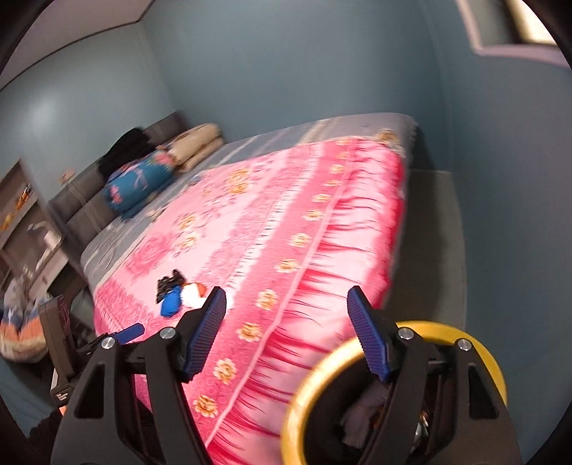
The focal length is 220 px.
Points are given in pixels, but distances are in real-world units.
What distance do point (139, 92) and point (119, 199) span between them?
152.2 centimetres

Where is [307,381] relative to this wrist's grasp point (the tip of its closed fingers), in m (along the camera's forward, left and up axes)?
(0.095, -0.023, -0.146)

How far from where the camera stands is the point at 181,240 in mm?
797

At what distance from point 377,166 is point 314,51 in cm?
119.4

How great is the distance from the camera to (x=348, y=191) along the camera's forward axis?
61.5cm

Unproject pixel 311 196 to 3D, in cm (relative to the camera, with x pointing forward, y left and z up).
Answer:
(67.1, -7.4, 11.1)

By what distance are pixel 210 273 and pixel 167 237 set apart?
437mm

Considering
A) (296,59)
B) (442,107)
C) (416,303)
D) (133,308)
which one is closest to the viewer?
(133,308)

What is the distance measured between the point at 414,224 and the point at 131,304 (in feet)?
4.418

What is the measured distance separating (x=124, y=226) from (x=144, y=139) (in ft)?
2.518

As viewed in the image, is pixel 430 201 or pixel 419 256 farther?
pixel 430 201

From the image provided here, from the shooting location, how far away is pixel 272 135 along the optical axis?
5.514 ft

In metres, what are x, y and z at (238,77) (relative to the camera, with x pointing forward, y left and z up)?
(1.566, 0.433, 1.371)

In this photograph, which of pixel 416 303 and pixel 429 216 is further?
pixel 429 216

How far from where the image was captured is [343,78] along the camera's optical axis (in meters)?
1.235

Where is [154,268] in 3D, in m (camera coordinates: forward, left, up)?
(0.708, 0.498, -0.136)

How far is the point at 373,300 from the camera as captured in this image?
14.97 inches

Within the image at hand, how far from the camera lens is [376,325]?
0.086 meters

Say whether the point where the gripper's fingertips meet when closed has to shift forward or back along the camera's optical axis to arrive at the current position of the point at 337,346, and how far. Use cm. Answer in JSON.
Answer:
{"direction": "forward", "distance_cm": 19.5}

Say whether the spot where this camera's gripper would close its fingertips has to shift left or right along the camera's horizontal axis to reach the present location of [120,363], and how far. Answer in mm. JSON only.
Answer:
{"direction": "left", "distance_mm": 70}

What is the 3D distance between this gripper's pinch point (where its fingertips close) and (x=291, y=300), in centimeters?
30.3

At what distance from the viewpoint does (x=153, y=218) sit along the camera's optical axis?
3.550 ft

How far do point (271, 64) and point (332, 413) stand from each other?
196.7 centimetres

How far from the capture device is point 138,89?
1.701m

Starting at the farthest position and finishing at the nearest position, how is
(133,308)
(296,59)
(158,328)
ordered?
(296,59) → (133,308) → (158,328)

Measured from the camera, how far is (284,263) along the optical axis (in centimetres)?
50.3

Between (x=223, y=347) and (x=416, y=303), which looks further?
(x=416, y=303)
